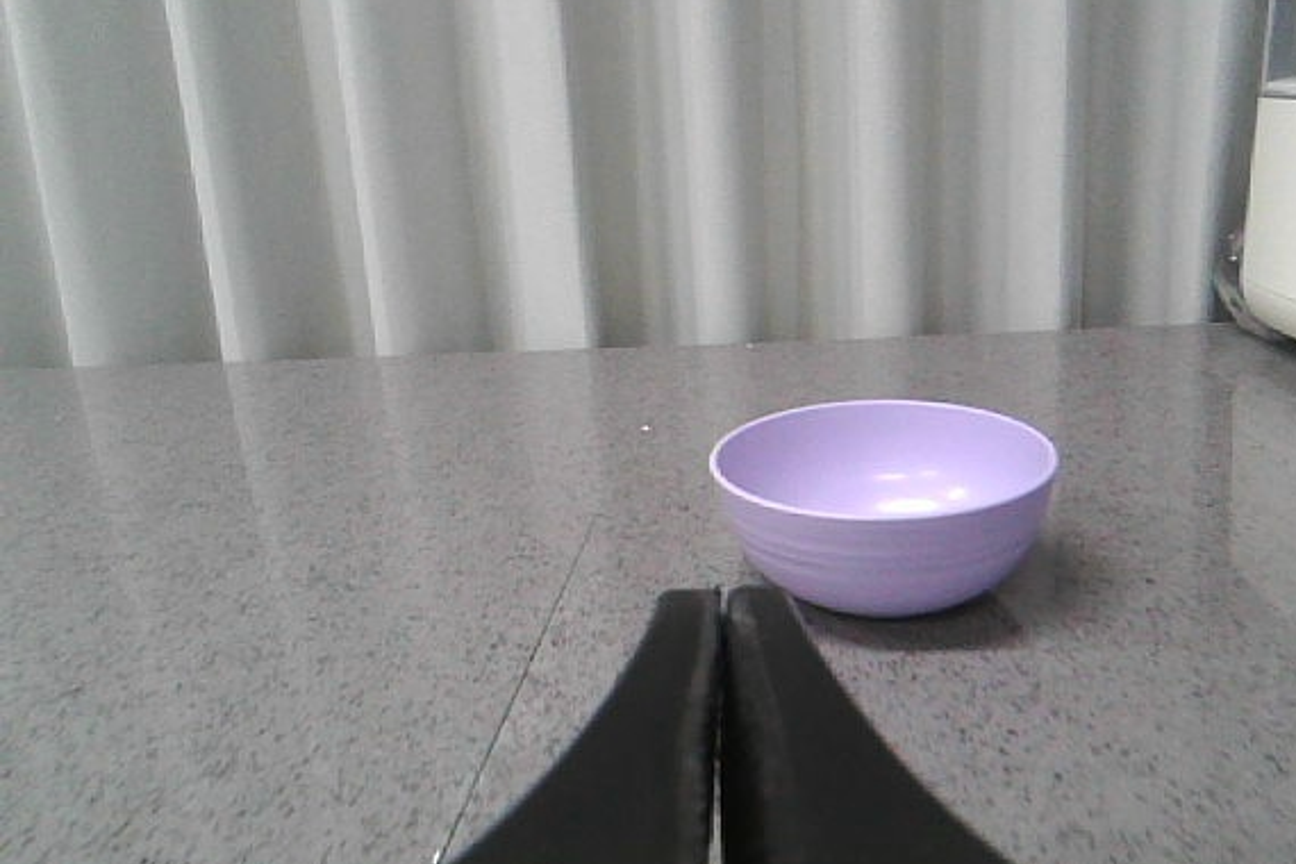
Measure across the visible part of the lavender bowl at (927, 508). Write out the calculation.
Physical size ≈ 11.4 cm
Edges: (726, 508), (1047, 508)
Size in pixels = 1047 − 726 = 321 px
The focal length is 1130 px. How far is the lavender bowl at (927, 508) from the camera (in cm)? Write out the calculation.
Distance from the camera = focal length × physical size / size in pixels = 1130 × 11.4 / 321 = 40.1 cm
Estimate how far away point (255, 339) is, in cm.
89.6
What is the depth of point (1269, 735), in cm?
34.4
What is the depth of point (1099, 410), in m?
0.650
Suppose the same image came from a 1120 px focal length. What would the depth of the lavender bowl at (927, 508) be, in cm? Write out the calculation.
Distance from the camera = focal length × physical size / size in pixels = 1120 × 11.4 / 321 = 39.8 cm
